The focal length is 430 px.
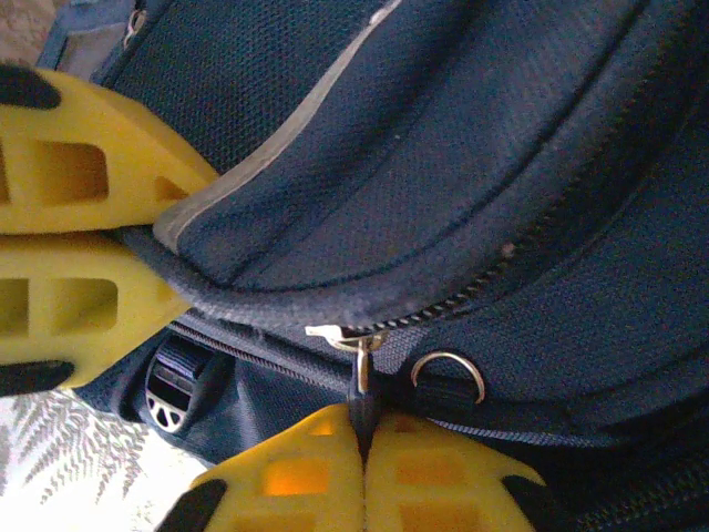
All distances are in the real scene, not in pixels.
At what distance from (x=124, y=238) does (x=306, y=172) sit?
36mm

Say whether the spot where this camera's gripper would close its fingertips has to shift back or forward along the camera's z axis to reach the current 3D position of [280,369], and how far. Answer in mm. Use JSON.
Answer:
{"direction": "forward", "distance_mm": 31}

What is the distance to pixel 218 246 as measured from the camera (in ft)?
0.229

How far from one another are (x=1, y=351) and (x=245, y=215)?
48 millimetres

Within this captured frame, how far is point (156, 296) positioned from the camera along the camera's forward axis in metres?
0.082

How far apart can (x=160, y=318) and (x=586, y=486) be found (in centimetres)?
8.2

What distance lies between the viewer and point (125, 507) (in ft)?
0.637

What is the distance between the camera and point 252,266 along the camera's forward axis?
0.223 ft

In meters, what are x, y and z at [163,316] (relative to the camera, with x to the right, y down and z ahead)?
(-0.038, 0.010, 0.084)

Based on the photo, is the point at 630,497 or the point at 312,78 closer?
the point at 630,497

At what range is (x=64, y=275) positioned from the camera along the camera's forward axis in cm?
7.3

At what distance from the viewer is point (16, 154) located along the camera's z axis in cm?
6.6

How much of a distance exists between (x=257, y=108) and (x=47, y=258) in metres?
0.050

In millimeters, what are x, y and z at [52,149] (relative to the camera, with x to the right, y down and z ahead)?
(-49, -19, 69)

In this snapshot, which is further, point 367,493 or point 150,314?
point 150,314

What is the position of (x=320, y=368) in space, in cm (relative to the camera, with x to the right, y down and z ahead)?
(-0.9, 2.6, 11.0)

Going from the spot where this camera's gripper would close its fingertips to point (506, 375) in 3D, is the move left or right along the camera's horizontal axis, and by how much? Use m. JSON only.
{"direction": "right", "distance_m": 0.024}

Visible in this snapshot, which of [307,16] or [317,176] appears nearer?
[317,176]

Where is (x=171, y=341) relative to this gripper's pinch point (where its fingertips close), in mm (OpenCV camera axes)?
(-63, -10, 50)

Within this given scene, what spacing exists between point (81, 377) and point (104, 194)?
35 millimetres

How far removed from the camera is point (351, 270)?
60 millimetres

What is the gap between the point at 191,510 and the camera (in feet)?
0.184

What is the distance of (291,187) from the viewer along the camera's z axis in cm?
6.9

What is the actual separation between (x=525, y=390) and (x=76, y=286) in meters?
0.080

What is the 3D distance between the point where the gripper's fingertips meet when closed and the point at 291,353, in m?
0.030
